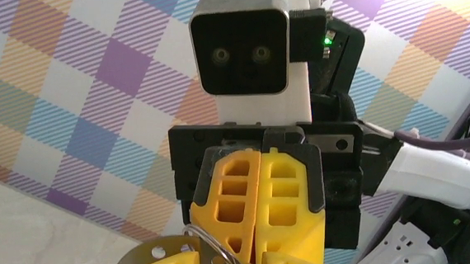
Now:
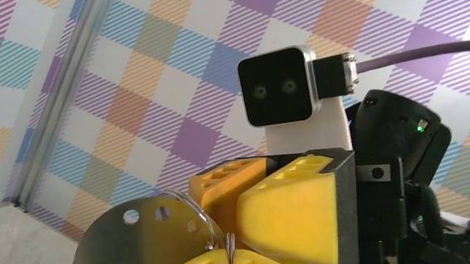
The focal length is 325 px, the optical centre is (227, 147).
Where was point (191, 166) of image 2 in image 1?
[121, 94]
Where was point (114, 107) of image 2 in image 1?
[19, 20]
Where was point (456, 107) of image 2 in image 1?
[384, 46]
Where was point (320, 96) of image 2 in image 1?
[295, 61]
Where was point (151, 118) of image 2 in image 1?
[69, 36]
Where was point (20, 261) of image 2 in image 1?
out of view
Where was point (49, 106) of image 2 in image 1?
out of view
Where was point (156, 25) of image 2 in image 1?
out of view
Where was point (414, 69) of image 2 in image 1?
[353, 3]
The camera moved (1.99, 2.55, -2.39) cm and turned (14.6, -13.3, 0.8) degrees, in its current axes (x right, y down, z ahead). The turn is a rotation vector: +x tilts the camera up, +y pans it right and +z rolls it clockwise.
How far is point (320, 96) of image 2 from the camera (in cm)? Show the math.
Match in image 1: (295, 61)
Lens distortion: small
With the camera's turn undone = (295, 61) rotated by (-14.6, 13.3, -0.8) degrees = (375, 141)
Disparity in x = 375 - 320 = 55 px
Pixels from centre = 375 - 227 = 148 px
Depth = (focal length * move right - pixels from centre * move ahead) / disparity = (325 * 1.99 - 148 * (-2.39)) / 55 = (646.75 - (-353.72)) / 55 = 1000.47 / 55 = 18.2 cm
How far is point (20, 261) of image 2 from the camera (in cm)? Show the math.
Match in image 1: out of view, so can't triangulate
Depth by eye ≈ 56.7 cm
